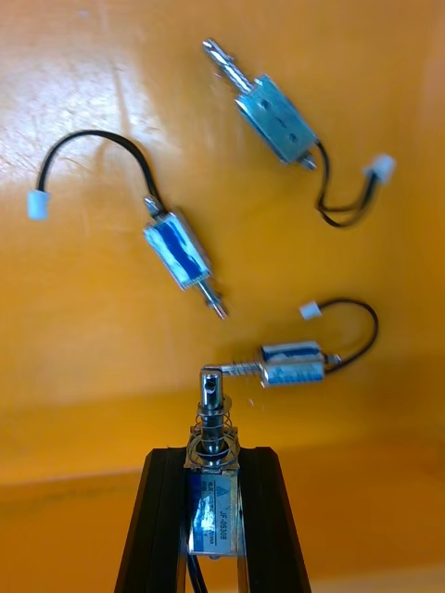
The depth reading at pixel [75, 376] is 186 mm.
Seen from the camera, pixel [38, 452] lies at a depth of 204 mm.
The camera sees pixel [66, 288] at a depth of 168 mm.
